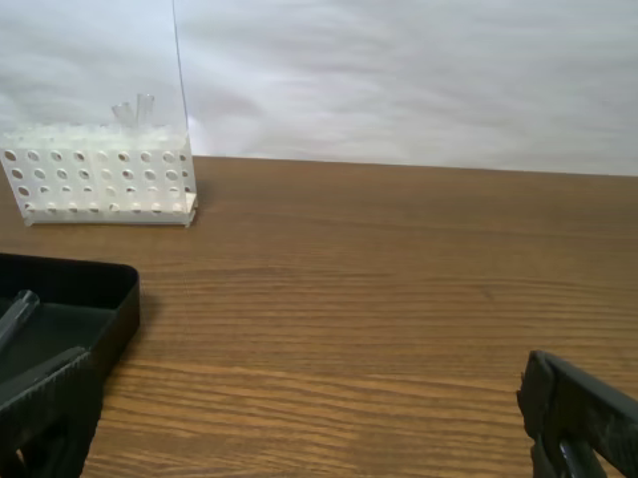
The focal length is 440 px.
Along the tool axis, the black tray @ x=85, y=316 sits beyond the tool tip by 202mm.
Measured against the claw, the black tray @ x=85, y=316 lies left.
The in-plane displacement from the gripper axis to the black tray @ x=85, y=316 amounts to 184mm left and 143mm down.
